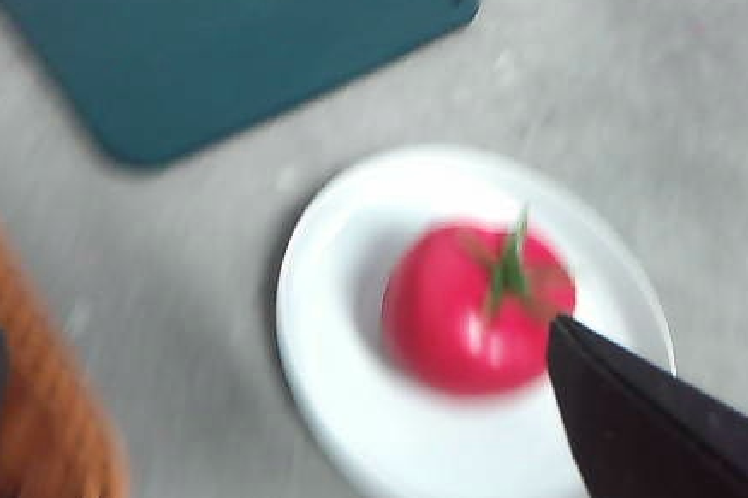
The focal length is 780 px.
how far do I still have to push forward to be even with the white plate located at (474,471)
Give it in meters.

0.157 meters

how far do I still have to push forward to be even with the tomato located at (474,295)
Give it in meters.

0.164 meters

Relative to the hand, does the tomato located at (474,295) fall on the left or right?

right

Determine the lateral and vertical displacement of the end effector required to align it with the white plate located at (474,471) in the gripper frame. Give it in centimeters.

8.1 centimeters right, 17.0 centimeters down

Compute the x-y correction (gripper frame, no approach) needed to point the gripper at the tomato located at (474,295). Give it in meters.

0.076 meters right, 0.089 meters down

